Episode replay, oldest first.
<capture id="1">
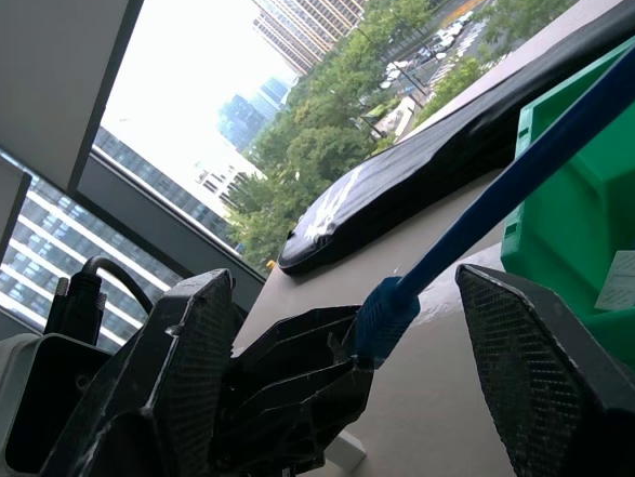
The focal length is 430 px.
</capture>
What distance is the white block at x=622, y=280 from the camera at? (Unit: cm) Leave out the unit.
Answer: 21.8
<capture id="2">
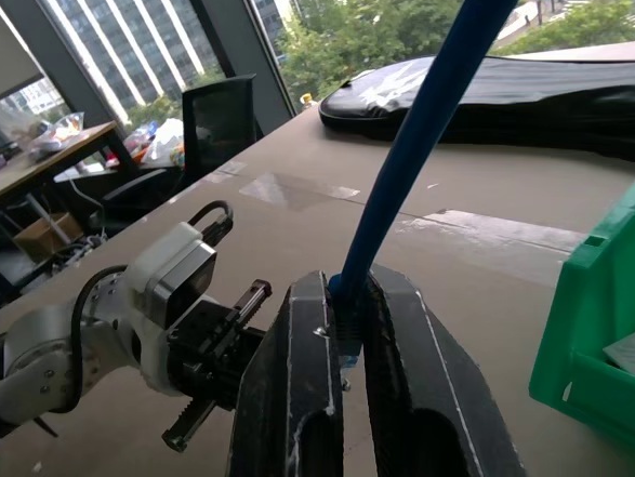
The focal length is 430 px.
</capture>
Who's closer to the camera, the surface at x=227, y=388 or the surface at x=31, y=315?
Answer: surface at x=227, y=388
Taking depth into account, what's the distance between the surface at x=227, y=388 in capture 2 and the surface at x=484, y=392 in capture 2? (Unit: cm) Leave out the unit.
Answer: 19.9
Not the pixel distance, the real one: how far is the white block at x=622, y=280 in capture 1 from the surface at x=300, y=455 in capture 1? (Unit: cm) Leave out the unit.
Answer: 18.6
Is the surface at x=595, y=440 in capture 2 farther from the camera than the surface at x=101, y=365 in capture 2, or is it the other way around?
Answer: surface at x=101, y=365 in capture 2
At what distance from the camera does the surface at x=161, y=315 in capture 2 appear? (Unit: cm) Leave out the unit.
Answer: 23.5
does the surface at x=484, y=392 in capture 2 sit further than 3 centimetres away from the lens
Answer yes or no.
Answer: yes
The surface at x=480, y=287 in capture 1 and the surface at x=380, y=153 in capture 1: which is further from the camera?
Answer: surface at x=380, y=153 in capture 1
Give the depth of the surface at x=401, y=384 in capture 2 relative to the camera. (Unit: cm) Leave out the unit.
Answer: 6.3
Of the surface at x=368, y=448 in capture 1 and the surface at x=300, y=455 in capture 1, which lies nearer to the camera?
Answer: surface at x=300, y=455 in capture 1
